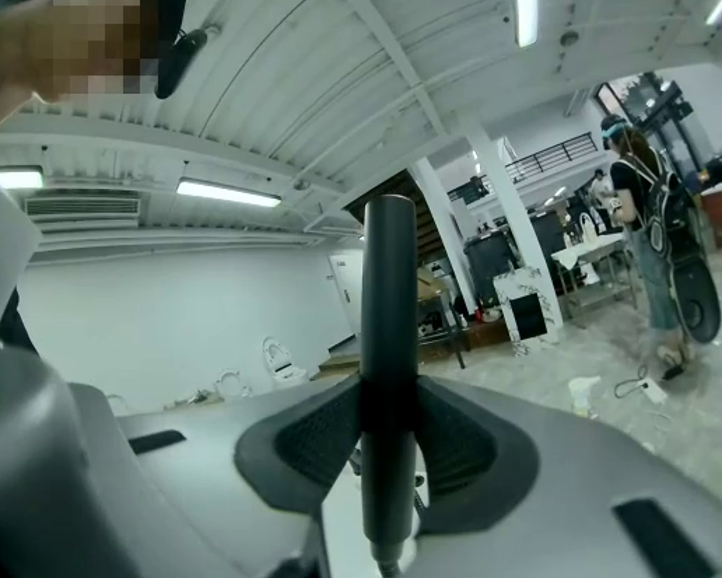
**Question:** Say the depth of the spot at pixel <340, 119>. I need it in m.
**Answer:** 1.794 m

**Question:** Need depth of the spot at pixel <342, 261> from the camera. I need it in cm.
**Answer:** 524.2 cm

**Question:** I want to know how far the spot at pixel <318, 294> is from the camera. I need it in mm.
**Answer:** 4300 mm

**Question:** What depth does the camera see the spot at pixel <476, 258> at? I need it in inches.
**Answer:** 94.2 in

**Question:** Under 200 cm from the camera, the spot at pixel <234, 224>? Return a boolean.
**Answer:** false

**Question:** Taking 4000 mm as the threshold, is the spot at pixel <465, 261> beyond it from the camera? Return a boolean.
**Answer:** false

